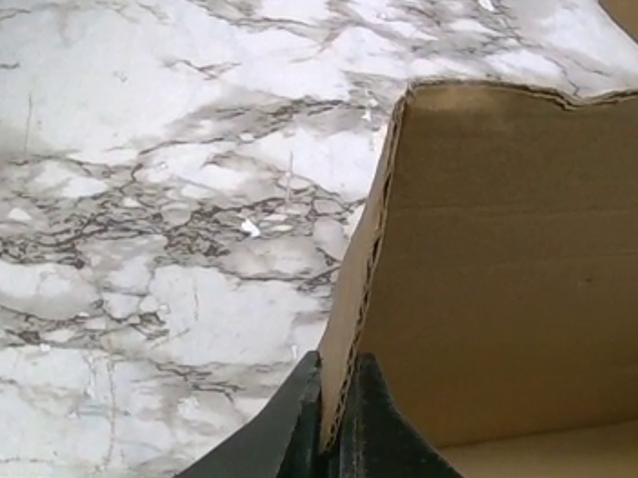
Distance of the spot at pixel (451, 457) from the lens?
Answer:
0.259 m
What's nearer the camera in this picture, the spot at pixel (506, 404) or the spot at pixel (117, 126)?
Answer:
the spot at pixel (506, 404)
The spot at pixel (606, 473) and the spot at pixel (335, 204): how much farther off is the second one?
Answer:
0.050 m
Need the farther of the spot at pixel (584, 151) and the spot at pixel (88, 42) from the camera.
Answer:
the spot at pixel (88, 42)
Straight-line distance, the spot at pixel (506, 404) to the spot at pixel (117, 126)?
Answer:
0.198 m
